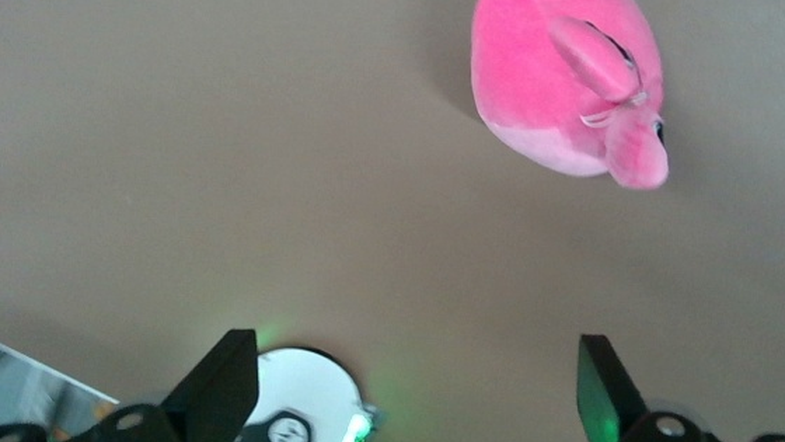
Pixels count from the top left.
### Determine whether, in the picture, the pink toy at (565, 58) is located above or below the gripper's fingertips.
above

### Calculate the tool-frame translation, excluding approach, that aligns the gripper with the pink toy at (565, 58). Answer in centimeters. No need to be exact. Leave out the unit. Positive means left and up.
[-8, 11]

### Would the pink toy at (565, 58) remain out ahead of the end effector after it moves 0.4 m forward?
no

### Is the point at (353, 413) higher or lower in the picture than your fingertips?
lower

